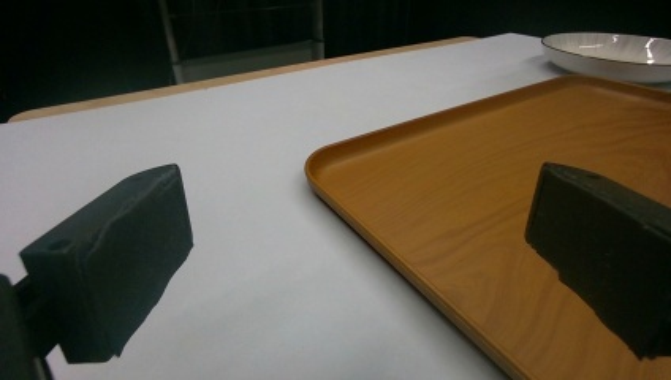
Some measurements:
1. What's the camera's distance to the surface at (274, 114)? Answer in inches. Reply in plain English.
The distance between the lens and the surface at (274, 114) is 13.1 in.
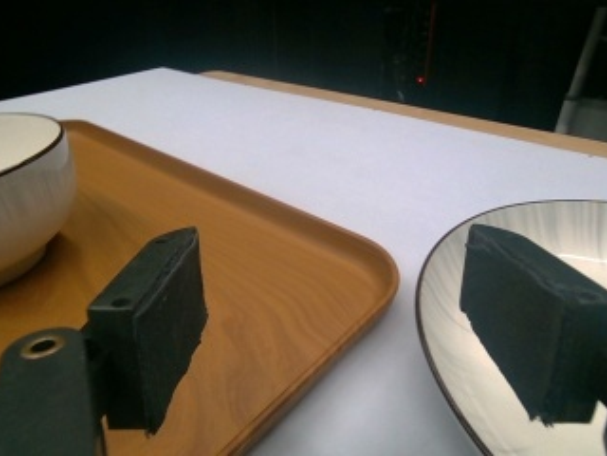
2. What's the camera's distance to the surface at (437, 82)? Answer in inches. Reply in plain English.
The distance between the lens and the surface at (437, 82) is 75.0 in.
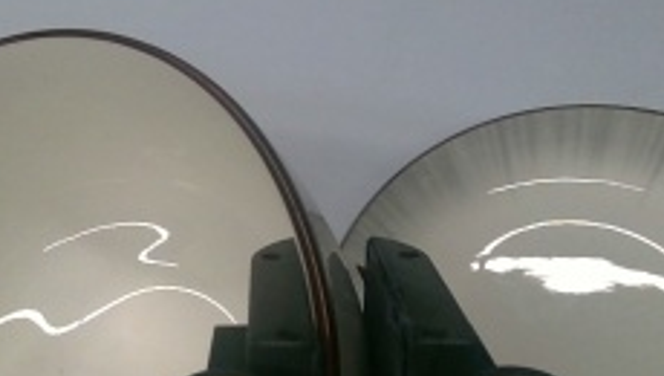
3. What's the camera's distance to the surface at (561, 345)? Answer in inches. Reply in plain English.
The distance between the lens and the surface at (561, 345) is 9.0 in.
